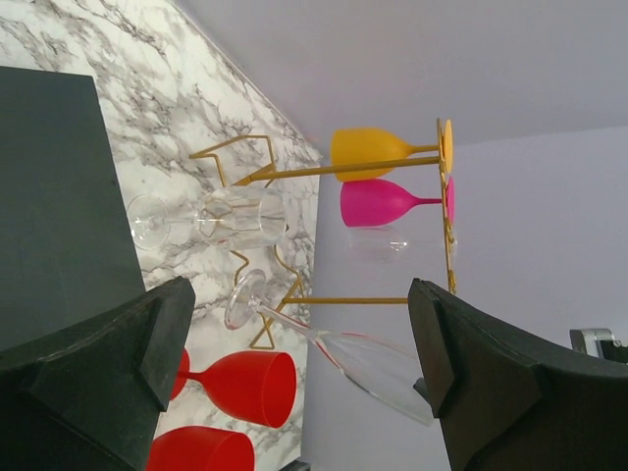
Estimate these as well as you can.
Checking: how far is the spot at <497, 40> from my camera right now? It's 0.568 m away.
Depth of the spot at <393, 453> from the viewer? That's 0.803 m.
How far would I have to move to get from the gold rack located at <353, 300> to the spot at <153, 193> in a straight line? That's roughly 0.357 m.
